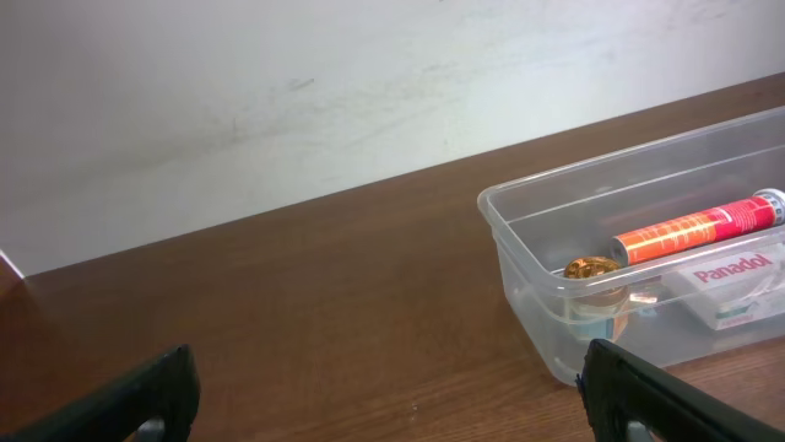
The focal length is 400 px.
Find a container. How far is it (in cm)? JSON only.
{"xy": [557, 213], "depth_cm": 33.0}
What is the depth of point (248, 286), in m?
0.454
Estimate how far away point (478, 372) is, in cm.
29.0
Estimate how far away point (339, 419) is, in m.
0.283
